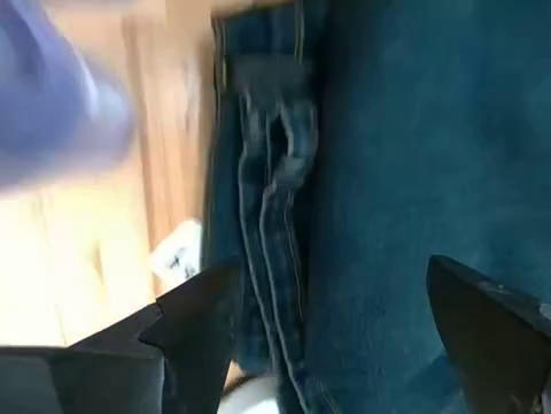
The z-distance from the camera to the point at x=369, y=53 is 14.8 cm.
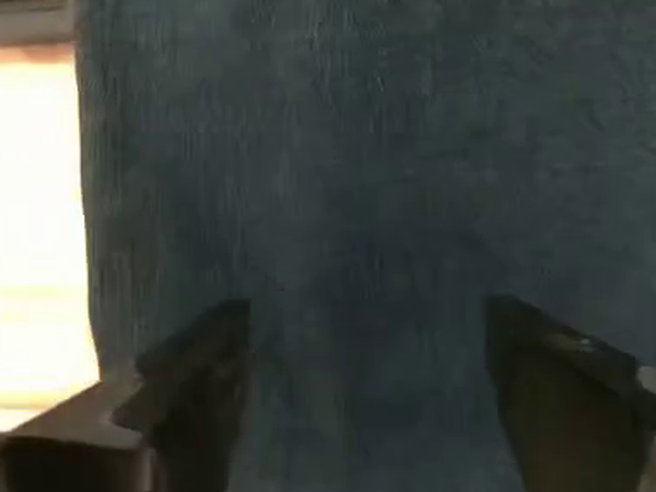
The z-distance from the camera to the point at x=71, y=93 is 19.5 cm.
